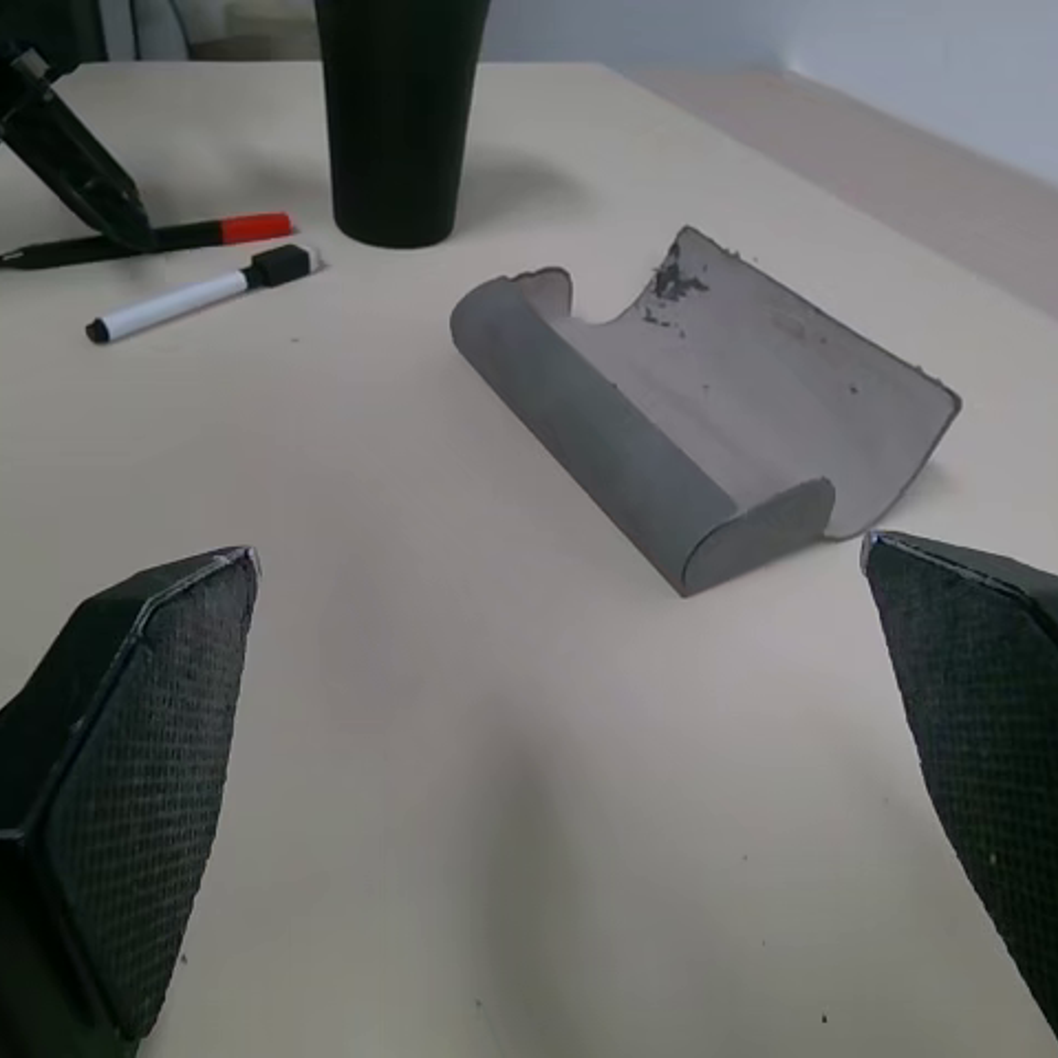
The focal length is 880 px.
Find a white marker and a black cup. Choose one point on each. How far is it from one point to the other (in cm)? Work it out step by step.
White marker: pixel (278, 265), depth ≈ 37.4 cm
Black cup: pixel (402, 115), depth ≈ 37.3 cm
Gap in the image plane ≈ 8.3 cm
Depth gap = 37.4 − 37.3 = 0.1 cm
Distance = √(gap in the image plane² + depth gap²) = √(8.3² + 0.1²) = 8.3 cm
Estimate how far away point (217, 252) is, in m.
0.40
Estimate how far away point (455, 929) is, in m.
0.18
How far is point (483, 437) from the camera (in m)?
0.31
